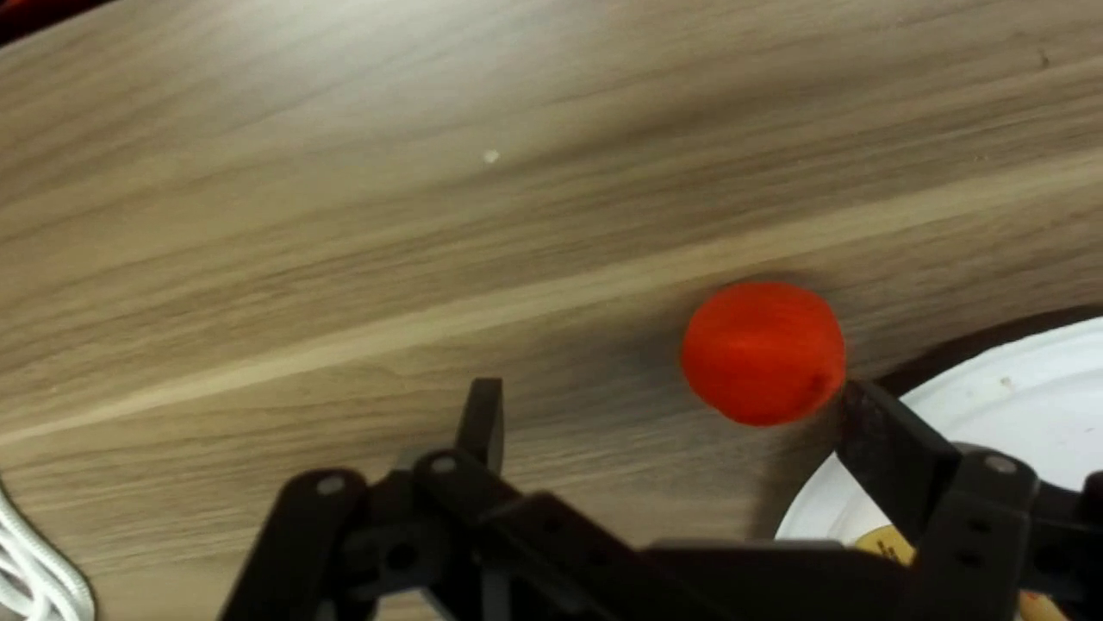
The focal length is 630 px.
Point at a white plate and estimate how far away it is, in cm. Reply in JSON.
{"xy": [1017, 402], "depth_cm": 20.3}
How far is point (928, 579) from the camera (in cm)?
7.9
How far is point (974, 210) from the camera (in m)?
0.185
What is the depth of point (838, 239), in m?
0.192
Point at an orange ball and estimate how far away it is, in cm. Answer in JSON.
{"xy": [763, 348], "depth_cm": 16.2}
